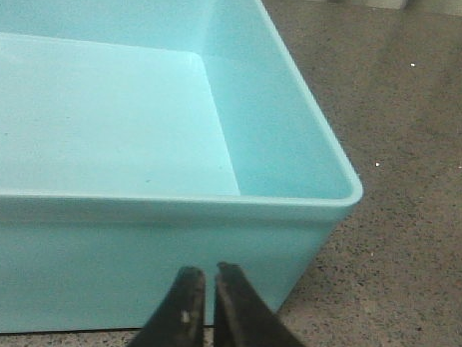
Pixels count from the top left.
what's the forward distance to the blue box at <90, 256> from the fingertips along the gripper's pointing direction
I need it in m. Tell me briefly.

Around 0.078 meters to go.

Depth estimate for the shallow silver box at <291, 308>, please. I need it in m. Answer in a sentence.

This image doesn't seem to have a shallow silver box in it.

